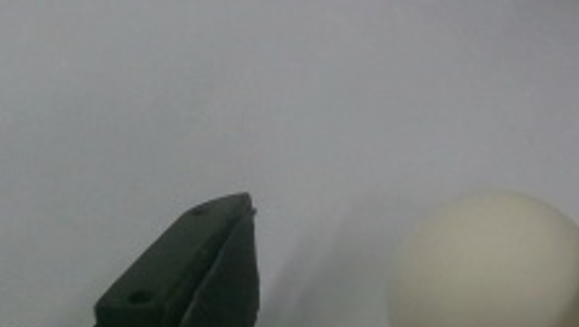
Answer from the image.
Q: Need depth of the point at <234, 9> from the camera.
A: 17.9 cm
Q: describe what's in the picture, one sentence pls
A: A dark, pointed gripper finger with small holes comes in at the bottom left, and a smooth cream-white round object sits at the lower right against a plain grey surface.
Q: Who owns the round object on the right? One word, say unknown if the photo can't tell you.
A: Unknown
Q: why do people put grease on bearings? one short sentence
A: It cuts friction and wear between the moving parts.
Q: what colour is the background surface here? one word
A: Grey
